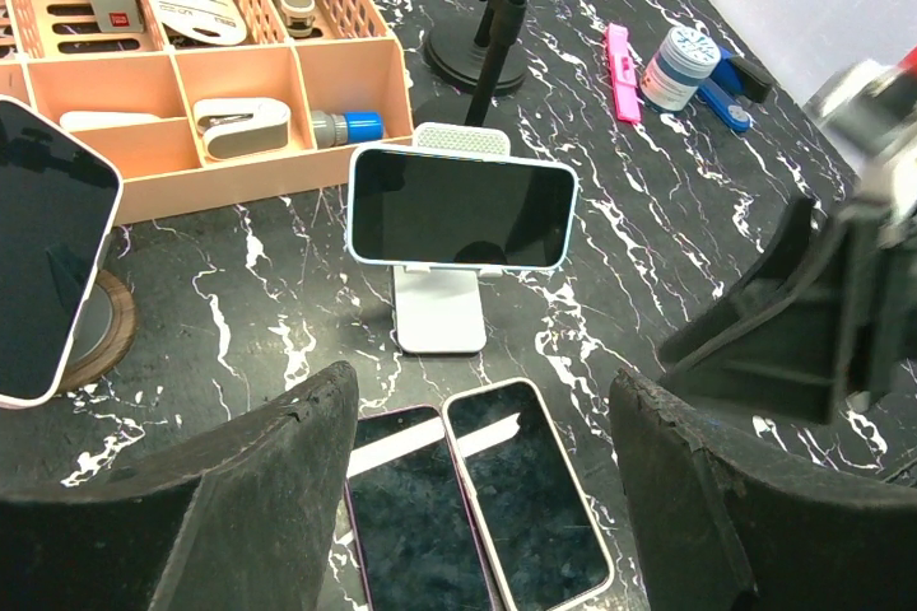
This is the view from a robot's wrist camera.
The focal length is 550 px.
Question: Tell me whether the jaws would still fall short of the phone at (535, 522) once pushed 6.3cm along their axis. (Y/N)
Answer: N

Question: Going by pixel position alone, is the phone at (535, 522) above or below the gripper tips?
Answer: below

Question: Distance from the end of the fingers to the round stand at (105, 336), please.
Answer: 31cm

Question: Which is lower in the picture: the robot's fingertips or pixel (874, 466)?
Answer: pixel (874, 466)

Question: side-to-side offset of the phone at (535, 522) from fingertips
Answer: right: 3cm

